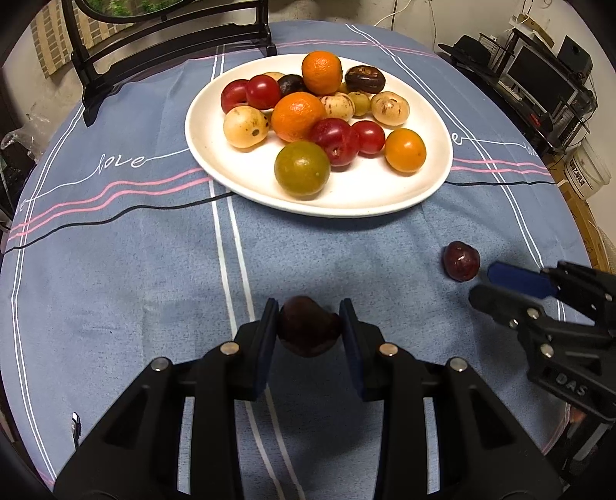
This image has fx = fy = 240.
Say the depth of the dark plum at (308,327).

10.4 centimeters

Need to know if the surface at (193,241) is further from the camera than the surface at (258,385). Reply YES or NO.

YES

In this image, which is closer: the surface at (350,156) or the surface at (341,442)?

the surface at (341,442)

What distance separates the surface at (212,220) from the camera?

16.7 centimeters

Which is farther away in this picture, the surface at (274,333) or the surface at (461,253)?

the surface at (461,253)

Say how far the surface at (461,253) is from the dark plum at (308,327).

12.2 centimeters

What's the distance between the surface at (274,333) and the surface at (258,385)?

3.4 centimeters

